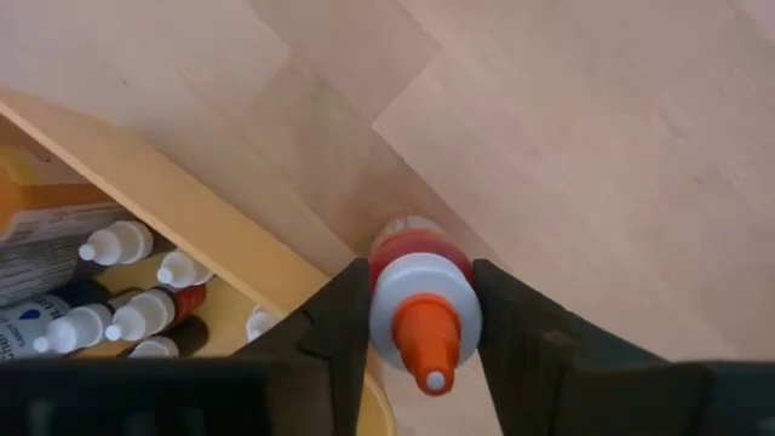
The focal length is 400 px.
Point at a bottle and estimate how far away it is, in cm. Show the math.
Position in the image: (158, 308)
Edges: (144, 291), (164, 327)
Apparent span = √((164 - 144)² + (327 - 291)²) = 41 px
Real span ≈ 1.7 cm
Distance = focal length × real span / apparent span = 400 × 1.7 / 41 = 16.6 cm
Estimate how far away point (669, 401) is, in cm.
4.2
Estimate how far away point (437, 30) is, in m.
0.172
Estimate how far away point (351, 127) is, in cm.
18.1
